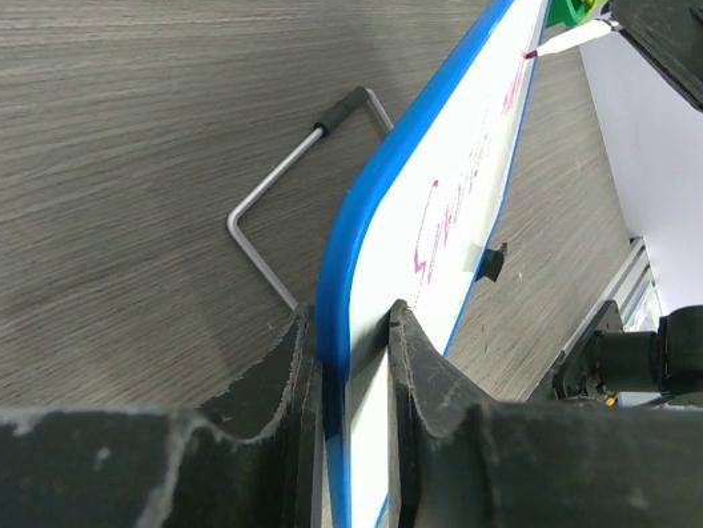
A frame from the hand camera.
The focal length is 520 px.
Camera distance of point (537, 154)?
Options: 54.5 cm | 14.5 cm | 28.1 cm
54.5 cm
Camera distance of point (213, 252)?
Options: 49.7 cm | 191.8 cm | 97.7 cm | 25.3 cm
25.3 cm
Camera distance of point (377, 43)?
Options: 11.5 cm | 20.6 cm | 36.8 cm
36.8 cm
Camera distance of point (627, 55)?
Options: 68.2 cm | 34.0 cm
68.2 cm
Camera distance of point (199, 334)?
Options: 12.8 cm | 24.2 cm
24.2 cm
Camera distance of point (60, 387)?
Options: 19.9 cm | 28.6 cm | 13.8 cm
19.9 cm
